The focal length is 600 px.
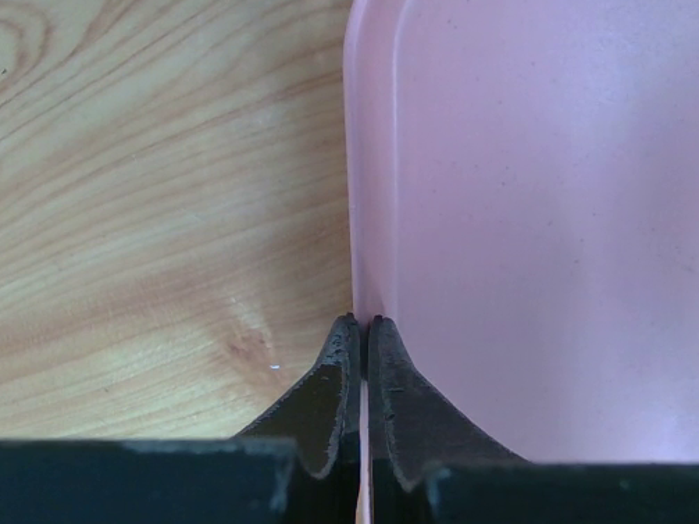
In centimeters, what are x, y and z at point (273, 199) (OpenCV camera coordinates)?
(-1.8, -1.5, 14.4)

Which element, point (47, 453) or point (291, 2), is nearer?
point (47, 453)

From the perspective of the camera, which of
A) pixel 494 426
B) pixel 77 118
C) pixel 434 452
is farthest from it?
pixel 494 426

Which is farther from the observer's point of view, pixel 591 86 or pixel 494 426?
pixel 494 426

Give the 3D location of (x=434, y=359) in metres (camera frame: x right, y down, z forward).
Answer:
(0.022, 0.025, 0.157)

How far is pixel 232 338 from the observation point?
0.16 meters

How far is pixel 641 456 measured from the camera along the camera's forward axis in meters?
0.16

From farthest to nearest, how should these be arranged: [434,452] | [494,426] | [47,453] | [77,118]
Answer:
[494,426], [77,118], [434,452], [47,453]

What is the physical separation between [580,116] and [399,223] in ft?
0.15

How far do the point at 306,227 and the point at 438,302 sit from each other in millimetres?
38

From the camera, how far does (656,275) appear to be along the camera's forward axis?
14.2cm

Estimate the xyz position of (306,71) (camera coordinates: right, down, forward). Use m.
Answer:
(-0.009, -0.041, 0.130)

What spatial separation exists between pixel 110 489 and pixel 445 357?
129 mm

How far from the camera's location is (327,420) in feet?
0.28

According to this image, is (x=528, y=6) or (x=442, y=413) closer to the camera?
(x=442, y=413)

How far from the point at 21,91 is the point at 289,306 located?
80mm

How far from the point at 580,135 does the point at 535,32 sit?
0.080 ft

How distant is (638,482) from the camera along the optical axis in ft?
0.11

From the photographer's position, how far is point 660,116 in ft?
0.41

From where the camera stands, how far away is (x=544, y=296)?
0.15 metres

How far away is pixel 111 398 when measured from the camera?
176mm

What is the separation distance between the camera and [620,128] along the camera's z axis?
12.8 cm
